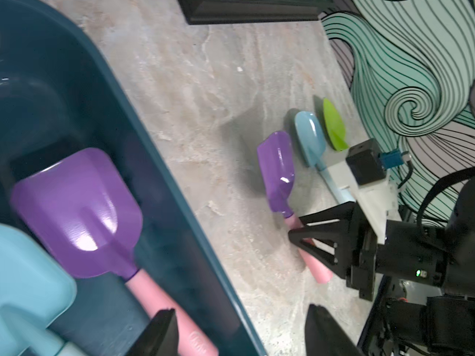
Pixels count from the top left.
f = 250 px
Input: If one sentence says the dark teal storage box located at column 8, row 95 is not left of centre and another says the dark teal storage box located at column 8, row 95 is not right of centre, which sentence is correct, the first or the second?
Output: the second
Input: Is the dark teal storage box located at column 8, row 95 closer to the image's right edge than to its left edge?
Output: no
